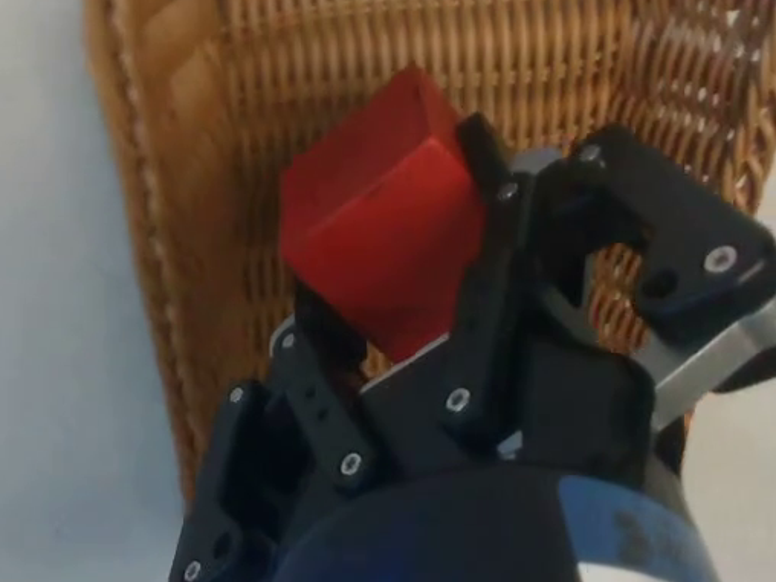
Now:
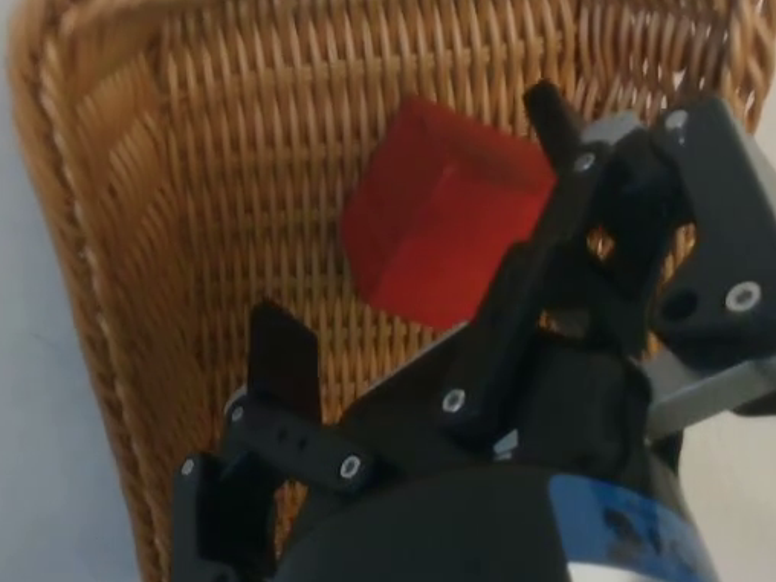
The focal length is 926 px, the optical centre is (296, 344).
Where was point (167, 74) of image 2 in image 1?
[230, 3]
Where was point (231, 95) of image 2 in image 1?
[291, 26]
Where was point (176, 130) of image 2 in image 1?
[235, 60]
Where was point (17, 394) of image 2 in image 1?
[69, 319]
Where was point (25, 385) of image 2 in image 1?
[77, 310]
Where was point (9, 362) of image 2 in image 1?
[63, 287]
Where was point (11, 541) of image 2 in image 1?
[57, 463]
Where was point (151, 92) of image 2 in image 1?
[213, 20]
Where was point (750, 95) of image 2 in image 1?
out of view
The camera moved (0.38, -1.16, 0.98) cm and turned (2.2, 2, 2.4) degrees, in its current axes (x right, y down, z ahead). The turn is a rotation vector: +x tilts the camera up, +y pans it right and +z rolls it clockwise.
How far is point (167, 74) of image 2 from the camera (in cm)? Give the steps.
Match in image 1: (230, 3)
Lens distortion: small
With the camera's turn undone = (230, 3) rotated by (-2.2, -2, -2.4) degrees = (185, 45)
Shift in y = 45 − 74 = -29 px
Pixels from centre = 45 − 344 = -299 px
Depth = (focal length × move down − pixels from centre × move ahead) ÷ shift = (926 × (-1.16) − (-299) × 0.98) ÷ (-29) = (-1074.16 − (-293.02)) ÷ (-29) = -781.14 ÷ (-29) = 26.9 cm
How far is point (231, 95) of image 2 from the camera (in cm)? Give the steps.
Match in image 1: (291, 26)
Lens distortion: small
With the camera's turn undone = (291, 26) rotated by (-2.2, -2, -2.4) degrees = (246, 66)
Shift in y = 66 − 95 = -29 px
Pixels from centre = 66 − 344 = -278 px
Depth = (focal length × move down − pixels from centre × move ahead) ÷ shift = (926 × (-1.16) − (-278) × 0.98) ÷ (-29) = (-1074.16 − (-272.44)) ÷ (-29) = -801.72 ÷ (-29) = 27.6 cm
